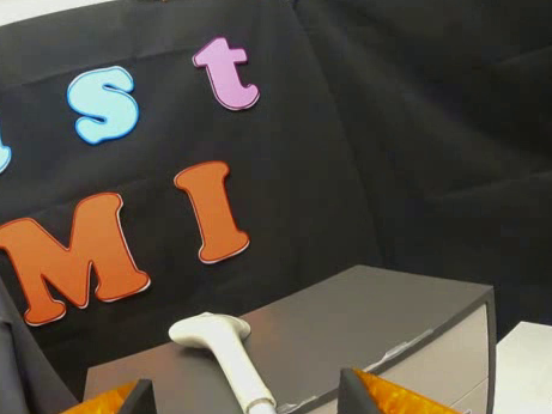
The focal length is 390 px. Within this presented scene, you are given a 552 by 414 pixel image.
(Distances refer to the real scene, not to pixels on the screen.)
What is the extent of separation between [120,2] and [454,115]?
120.2 cm

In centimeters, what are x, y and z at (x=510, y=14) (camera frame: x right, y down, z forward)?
(67.4, -62.5, 82.6)

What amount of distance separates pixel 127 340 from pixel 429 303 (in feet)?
2.877

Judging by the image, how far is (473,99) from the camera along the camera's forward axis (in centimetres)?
102.9

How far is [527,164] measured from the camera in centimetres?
93.9

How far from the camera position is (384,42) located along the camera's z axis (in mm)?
1230

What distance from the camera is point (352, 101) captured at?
1404mm

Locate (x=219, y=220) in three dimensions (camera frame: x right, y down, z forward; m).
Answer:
(-0.173, 0.048, 1.201)

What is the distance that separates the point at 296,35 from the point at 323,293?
126.9 centimetres

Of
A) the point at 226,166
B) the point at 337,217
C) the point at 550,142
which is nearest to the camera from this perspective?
the point at 550,142

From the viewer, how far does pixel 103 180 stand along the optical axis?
3.389 ft

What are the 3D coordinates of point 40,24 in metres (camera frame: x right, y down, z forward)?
(-0.759, -0.713, 0.989)

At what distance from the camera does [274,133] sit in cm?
133.6

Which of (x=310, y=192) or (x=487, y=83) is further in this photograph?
(x=310, y=192)

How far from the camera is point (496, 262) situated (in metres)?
1.077

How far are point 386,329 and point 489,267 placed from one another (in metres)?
0.840

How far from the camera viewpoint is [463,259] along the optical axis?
1172 mm

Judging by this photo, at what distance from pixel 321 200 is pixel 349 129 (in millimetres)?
344

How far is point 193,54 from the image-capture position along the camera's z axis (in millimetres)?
1233

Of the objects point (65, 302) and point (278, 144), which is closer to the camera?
point (65, 302)

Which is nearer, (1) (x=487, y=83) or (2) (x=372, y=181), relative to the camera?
(1) (x=487, y=83)

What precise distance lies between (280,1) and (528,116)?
1.129m

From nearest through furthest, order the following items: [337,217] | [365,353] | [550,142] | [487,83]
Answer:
[365,353] → [550,142] → [487,83] → [337,217]
